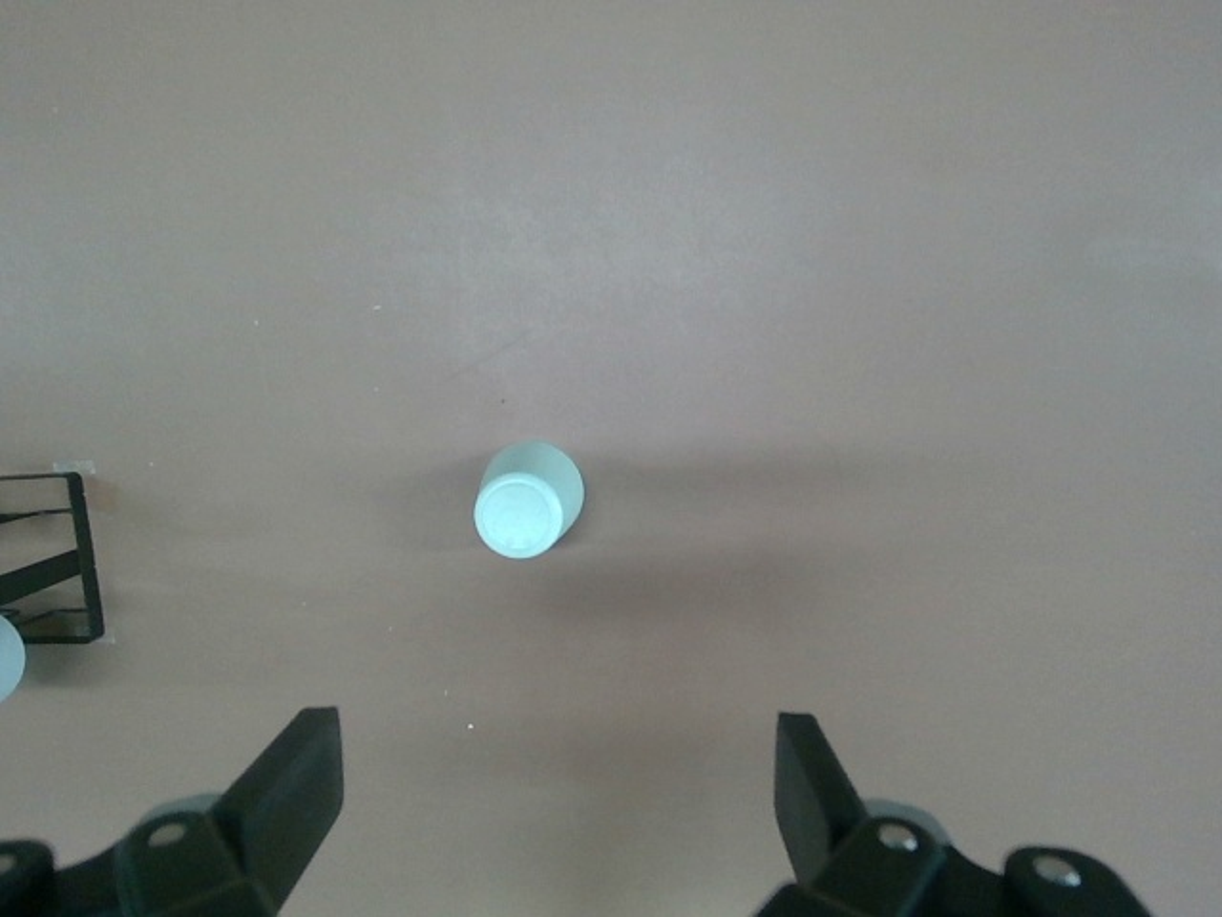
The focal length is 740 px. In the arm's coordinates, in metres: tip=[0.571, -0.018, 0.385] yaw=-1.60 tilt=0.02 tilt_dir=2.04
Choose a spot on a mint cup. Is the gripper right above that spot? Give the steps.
Mint cup: at (531, 491)
Spot straight below the gripper: (605, 476)
Gap right in the image ≈ -0.043 m
Gap up in the image ≈ 0.004 m
Image right, in the arm's axes = (cos(yaw), sin(yaw)) = (cos(-1.60), sin(-1.60)) = (-0.029, -1.000)
Image up, in the arm's axes = (-sin(yaw), cos(yaw)) = (1.000, -0.029)
Move = gap right · image right + gap up · image up = -0.043 · (-0.029, -1.000) + 0.004 · (1.000, -0.029) = (0.005, 0.043) m
Goal = tip + move = (0.571, -0.018) + (0.005, 0.043) = (0.576, 0.025) m
Distance to move = √(0.005² + 0.043²) = 0.043 m
Lined up (within 0.02 m)? 0.043 ≥ 0.02, so no
